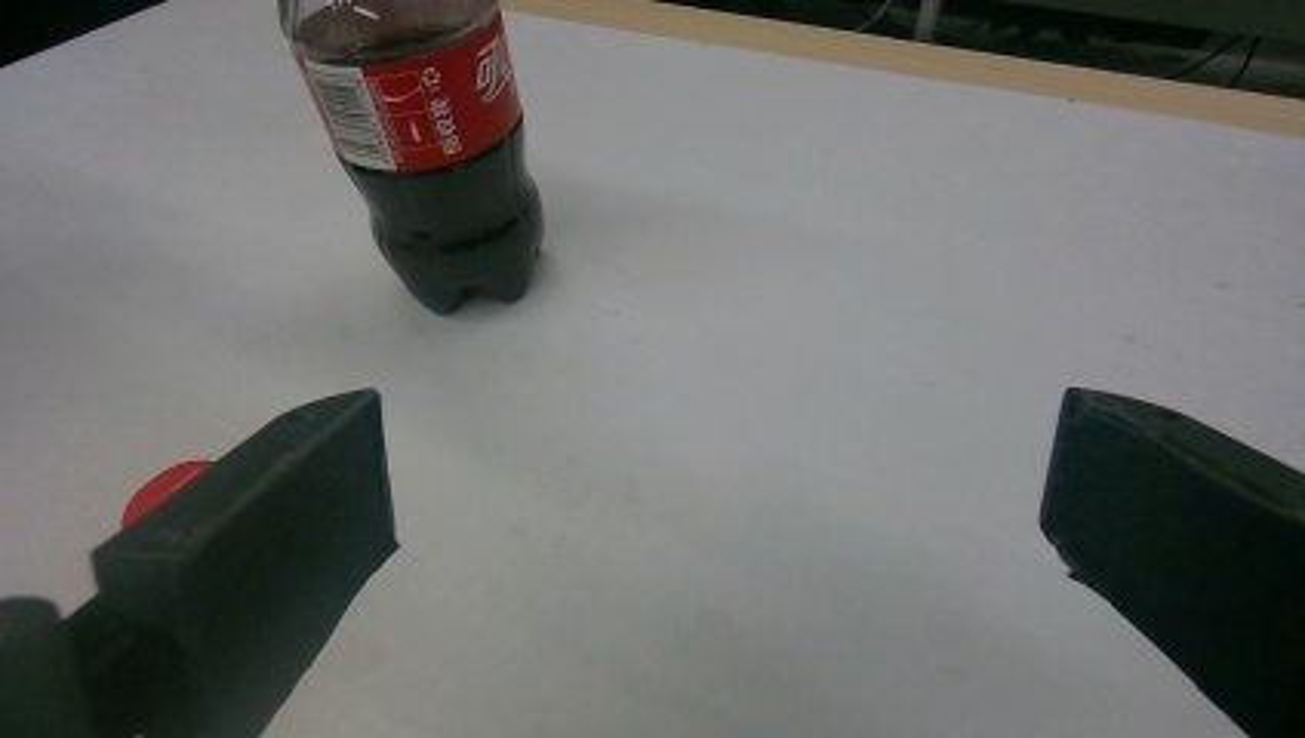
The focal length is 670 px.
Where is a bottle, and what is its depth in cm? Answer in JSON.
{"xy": [404, 63], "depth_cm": 17.9}
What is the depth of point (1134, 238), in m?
0.26
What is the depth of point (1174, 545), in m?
0.07
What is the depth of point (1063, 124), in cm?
31.5
